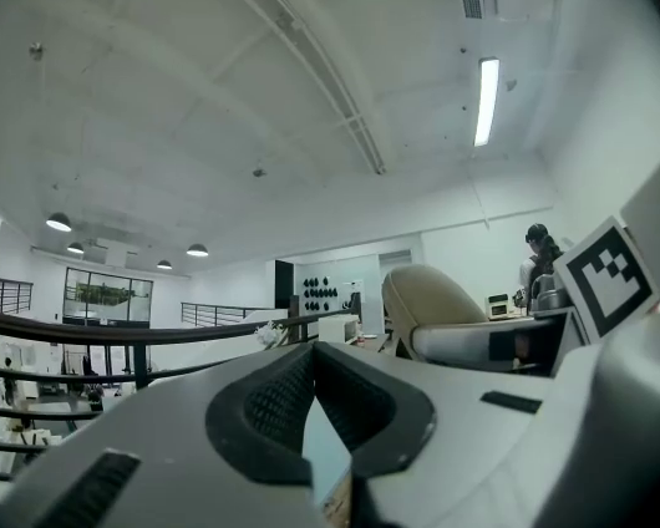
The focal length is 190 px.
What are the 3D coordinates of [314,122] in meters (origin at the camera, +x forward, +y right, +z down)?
(2.182, -0.173, -1.959)

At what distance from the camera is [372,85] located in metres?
1.598

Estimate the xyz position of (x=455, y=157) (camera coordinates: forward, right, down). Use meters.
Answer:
(2.654, 2.194, -1.754)

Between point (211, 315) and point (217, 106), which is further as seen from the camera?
point (211, 315)

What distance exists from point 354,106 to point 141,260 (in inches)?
278.89

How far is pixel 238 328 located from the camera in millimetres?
1100

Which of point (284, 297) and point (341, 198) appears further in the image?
point (284, 297)

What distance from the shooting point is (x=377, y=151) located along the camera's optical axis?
2.543 meters

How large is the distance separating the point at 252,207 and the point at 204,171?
5.115 ft

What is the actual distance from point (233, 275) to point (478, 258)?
18.528 feet

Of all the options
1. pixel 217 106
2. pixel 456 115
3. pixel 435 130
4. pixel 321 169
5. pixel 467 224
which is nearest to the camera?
pixel 217 106

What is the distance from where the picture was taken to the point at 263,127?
2.125 metres

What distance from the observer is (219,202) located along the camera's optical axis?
3.746m

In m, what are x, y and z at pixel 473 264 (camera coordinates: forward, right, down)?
(2.614, 2.246, 0.048)

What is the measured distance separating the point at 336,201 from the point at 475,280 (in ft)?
8.913

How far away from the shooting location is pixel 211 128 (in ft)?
6.330

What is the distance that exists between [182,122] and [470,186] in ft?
14.552

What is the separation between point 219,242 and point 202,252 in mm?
1172

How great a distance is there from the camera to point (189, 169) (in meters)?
2.581

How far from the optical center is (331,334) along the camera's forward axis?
163.6 centimetres

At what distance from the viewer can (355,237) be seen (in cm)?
324.2

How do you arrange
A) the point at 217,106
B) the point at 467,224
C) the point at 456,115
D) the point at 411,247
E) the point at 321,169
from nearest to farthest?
the point at 217,106
the point at 456,115
the point at 467,224
the point at 321,169
the point at 411,247

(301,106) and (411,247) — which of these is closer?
(301,106)
